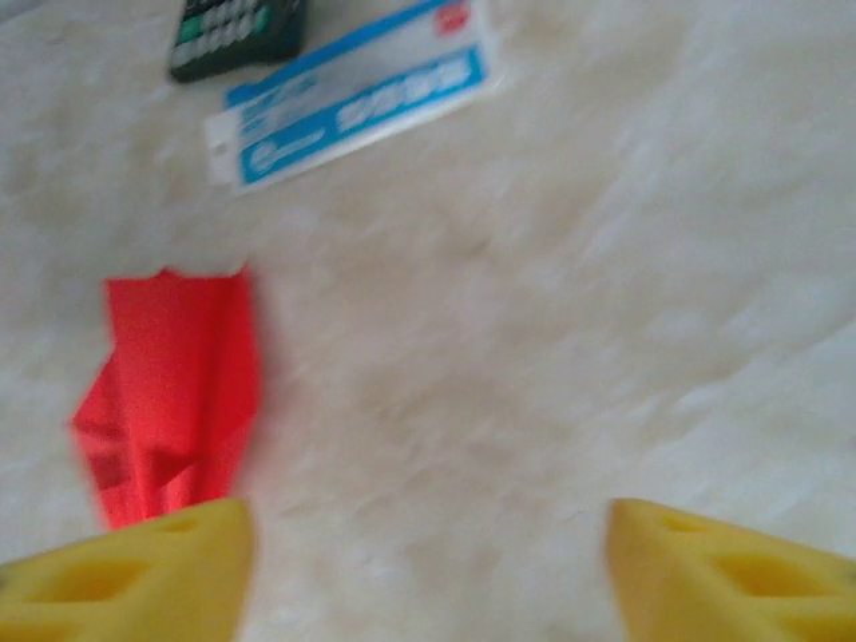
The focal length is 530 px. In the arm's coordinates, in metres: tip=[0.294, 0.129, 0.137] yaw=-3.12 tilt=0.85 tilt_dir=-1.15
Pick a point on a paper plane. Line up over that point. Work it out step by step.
Paper plane: at (175, 393)
Going straight down, the gripper lands at: (563, 510)
Error right in the image ≈ -0.182 m
Error up in the image ≈ 0.056 m
Image right, in the arm's axes = (cos(yaw), sin(yaw)) = (cos(-3.12), sin(-3.12)) = (-1.000, -0.022)
Image up, in the arm's axes = (-sin(yaw), cos(yaw)) = (0.022, -1.000)
Move = error right * image right + error up * image up = -0.182 * (-1.000, -0.022) + 0.056 * (0.022, -1.000) = (0.183, -0.052) m
Goal = tip + move = (0.294, 0.129) + (0.183, -0.052) = (0.477, 0.077) m
Length of the move = sqrt(0.183^2 + (-0.052)^2) = 0.190 m
Lined up to begin with (within 0.02 m)? 0.190 >= 0.02, so no
